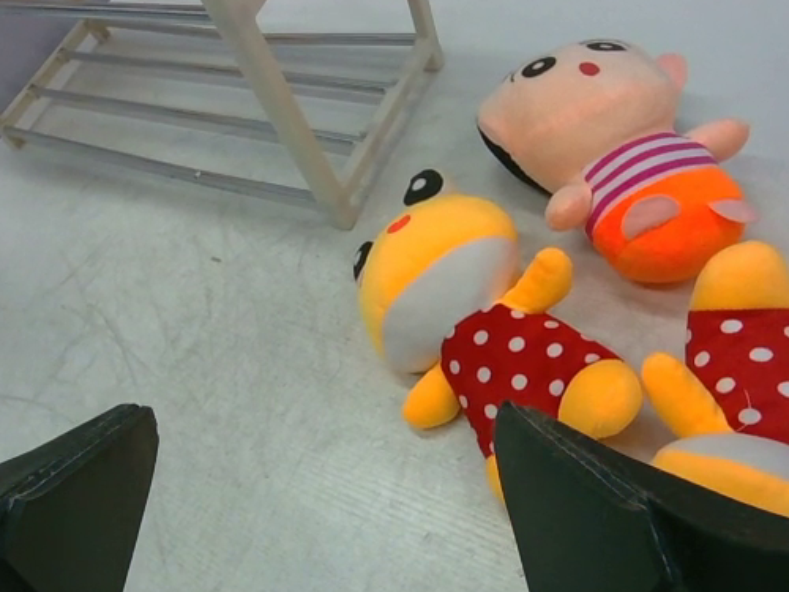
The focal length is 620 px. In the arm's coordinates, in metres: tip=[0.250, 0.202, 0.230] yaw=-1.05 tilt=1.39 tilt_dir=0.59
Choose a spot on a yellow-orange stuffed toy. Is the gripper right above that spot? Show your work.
Yellow-orange stuffed toy: pixel (747, 404)
Where the gripper would land: (468, 561)
Gap right in the image: about 0.139 m
Gap up in the image: about 0.049 m
Image right, in the arm's axes = (cos(yaw), sin(yaw)) = (cos(-1.05), sin(-1.05)) = (0.498, -0.867)
Image up, in the arm's axes = (-sin(yaw), cos(yaw)) = (0.867, 0.498)
Move = gap right * image right + gap up * image up = 0.139 * (0.498, -0.867) + 0.049 * (0.867, 0.498) = (0.112, -0.096) m
Target = tip + move = (0.250, 0.202) + (0.112, -0.096) = (0.362, 0.106) m
Length of the move = sqrt(0.112^2 + (-0.096)^2) = 0.148 m
Lined up (within 0.02 m)? 0.148 >= 0.02, so no
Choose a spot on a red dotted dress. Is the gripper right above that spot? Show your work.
Red dotted dress: pixel (502, 355)
Where the gripper would land: (468, 561)
Gap right in the image: about 0.037 m
Gap up in the image: about 0.093 m
Image right, in the arm's axes = (cos(yaw), sin(yaw)) = (cos(-1.05), sin(-1.05)) = (0.498, -0.867)
Image up, in the arm's axes = (-sin(yaw), cos(yaw)) = (0.867, 0.498)
Move = gap right * image right + gap up * image up = 0.037 * (0.498, -0.867) + 0.093 * (0.867, 0.498) = (0.099, 0.014) m
Target = tip + move = (0.250, 0.202) + (0.099, 0.014) = (0.349, 0.216) m
Length of the move = sqrt(0.099^2 + 0.014^2) = 0.100 m
Lined up (within 0.02 m)? 0.100 >= 0.02, so no
